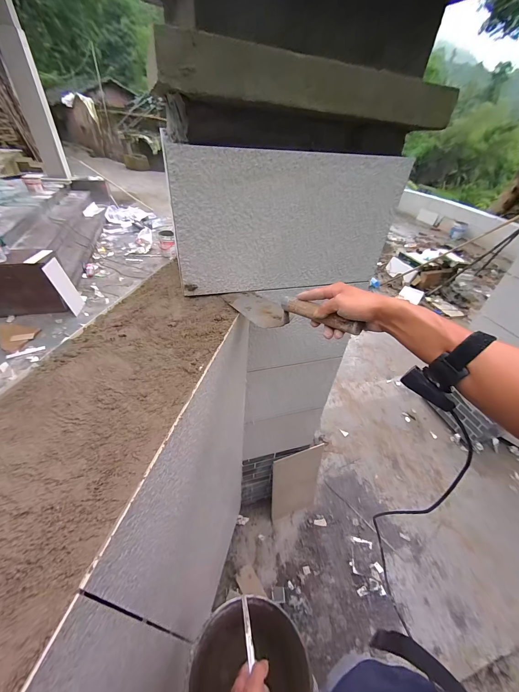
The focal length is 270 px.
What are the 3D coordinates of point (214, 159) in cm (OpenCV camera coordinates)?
(-8.7, -35.8, 51.2)

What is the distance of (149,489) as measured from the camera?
36.5cm

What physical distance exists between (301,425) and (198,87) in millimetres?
1480

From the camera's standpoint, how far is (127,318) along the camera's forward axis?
0.61 meters

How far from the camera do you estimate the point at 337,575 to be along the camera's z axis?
1.60m

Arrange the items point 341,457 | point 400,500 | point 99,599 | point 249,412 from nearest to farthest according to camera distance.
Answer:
point 99,599 → point 249,412 → point 400,500 → point 341,457

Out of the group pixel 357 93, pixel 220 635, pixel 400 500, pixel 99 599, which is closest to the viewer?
pixel 99 599

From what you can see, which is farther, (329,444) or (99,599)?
(329,444)

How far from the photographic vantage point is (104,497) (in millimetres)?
329

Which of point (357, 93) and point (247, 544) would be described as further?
point (247, 544)

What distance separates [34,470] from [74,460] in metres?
0.05

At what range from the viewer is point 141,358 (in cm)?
51.4

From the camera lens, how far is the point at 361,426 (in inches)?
100.86

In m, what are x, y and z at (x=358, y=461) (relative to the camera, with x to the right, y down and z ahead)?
(0.846, 0.987, 2.284)

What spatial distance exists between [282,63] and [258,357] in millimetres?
698

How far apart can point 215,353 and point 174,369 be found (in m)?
0.09

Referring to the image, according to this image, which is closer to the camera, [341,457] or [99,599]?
[99,599]

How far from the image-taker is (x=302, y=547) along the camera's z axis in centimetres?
172.1

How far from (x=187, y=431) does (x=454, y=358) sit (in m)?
0.41

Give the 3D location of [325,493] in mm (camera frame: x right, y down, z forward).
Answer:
(497, 1110, 2011)

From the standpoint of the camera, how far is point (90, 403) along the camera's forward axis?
428mm

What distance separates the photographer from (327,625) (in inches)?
55.96

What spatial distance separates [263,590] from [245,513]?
1.433 feet
